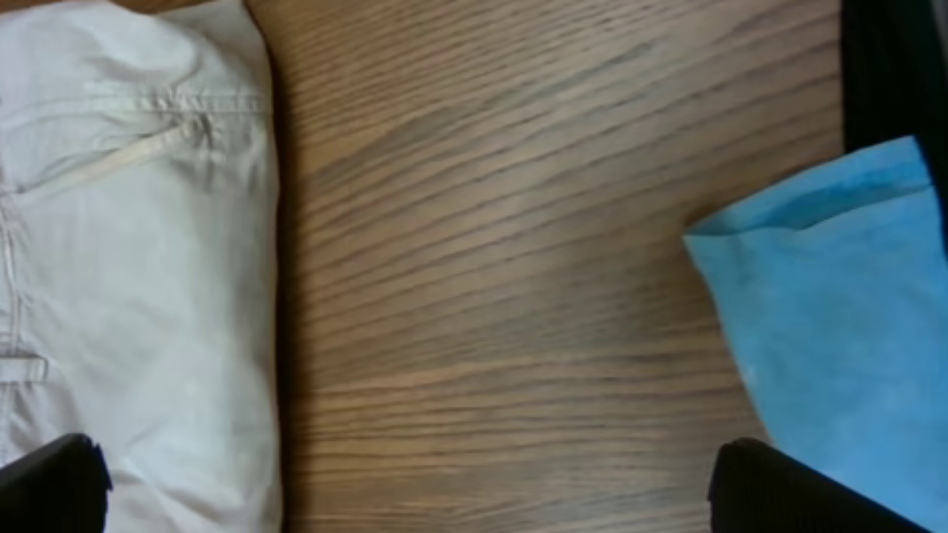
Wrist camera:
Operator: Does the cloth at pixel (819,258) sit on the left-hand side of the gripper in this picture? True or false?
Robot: False
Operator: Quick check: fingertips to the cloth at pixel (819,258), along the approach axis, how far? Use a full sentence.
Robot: Along the gripper's pointing direction, the cloth at pixel (819,258) lies ahead of the fingertips by 151 mm.
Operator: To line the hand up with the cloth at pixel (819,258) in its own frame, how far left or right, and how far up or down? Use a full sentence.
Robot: The in-plane displacement from the gripper axis to the cloth at pixel (819,258) amounts to 157 mm right and 40 mm down.
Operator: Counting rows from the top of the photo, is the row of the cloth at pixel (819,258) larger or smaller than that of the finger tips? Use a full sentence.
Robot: The row number is smaller for the cloth at pixel (819,258).
